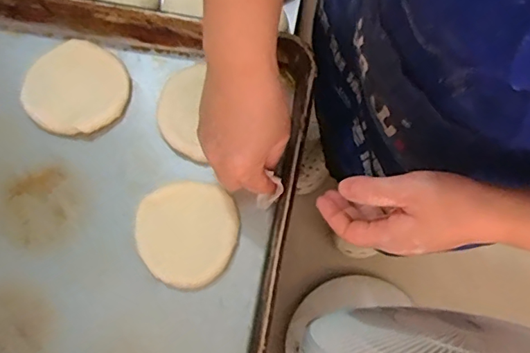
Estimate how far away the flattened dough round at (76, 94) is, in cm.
49.3
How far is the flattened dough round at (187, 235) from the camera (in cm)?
47.3
